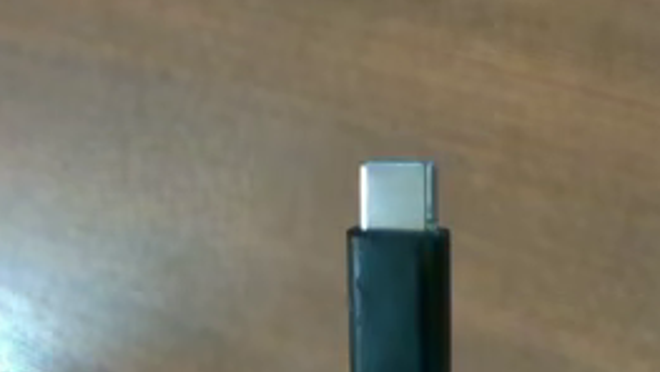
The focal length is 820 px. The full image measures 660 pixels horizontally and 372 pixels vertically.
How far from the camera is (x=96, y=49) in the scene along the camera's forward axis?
0.42 meters

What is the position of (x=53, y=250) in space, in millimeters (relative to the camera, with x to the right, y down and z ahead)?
(-134, 32, 412)

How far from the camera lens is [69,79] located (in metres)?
0.42

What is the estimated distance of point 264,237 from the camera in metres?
0.37

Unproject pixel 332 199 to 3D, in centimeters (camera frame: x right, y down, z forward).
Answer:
(0.2, 0.7, 36.3)

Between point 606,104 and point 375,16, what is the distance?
0.359ft

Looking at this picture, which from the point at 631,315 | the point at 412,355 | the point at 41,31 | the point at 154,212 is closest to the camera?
the point at 412,355

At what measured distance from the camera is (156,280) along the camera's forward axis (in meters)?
0.39

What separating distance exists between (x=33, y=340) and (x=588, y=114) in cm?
28.2

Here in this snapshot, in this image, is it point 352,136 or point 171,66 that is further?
point 171,66

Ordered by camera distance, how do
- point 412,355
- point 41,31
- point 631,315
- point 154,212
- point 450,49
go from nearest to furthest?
point 412,355
point 631,315
point 450,49
point 154,212
point 41,31

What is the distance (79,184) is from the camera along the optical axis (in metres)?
0.41

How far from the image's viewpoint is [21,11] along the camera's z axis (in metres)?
0.44

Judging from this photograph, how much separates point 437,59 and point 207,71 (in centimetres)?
11.2

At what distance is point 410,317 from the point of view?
8.7 centimetres

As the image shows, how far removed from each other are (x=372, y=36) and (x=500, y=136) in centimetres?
7.5

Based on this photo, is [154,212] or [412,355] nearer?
[412,355]

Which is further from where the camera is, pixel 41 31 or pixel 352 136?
pixel 41 31

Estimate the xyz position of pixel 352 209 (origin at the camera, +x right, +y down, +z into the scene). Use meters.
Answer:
(0.011, 0.011, 0.359)

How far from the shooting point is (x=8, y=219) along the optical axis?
424 millimetres

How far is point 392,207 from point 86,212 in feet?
1.13

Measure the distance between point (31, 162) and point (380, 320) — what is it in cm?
37.0

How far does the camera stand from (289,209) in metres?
0.37
